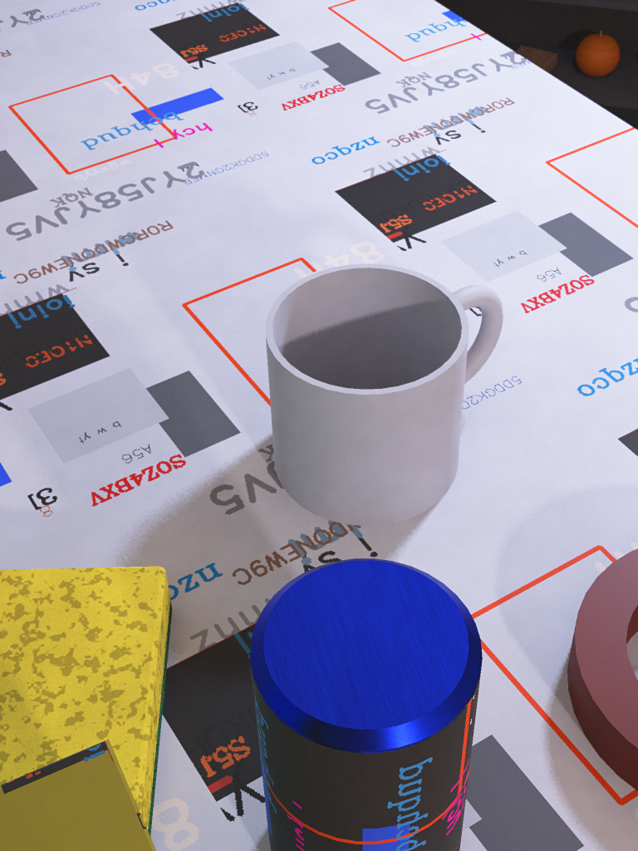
1. how far away is the can @ (365, 709) from the point at (250, 273)
1) 59 centimeters
2) 93 centimeters
3) 147 centimeters
4) 38 centimeters
4)
2. Is the can @ (365, 709) located more distant from the camera compared to the mug @ (367, 347)?
1) No
2) Yes
1)
3. What's the distance between the point at (131, 110) and the mug @ (367, 347)?
1) 31 centimeters
2) 22 centimeters
3) 45 centimeters
4) 64 centimeters
1)
4. How far away does the point at (148, 683) sit from the point where this was shot?
1) 29 centimeters
2) 45 centimeters
3) 71 centimeters
4) 112 centimeters
2)
5. The point at (131, 110) or the point at (250, 273): which one is nearer the camera?
1) the point at (131, 110)
2) the point at (250, 273)
2)
6. The point at (152, 691) is how far from the camera?
1) 122 centimeters
2) 200 centimeters
3) 45 centimeters
4) 74 centimeters
3)
7. Need depth of the point at (408, 651) from the camera.
1) 35 centimeters
2) 16 centimeters
1)
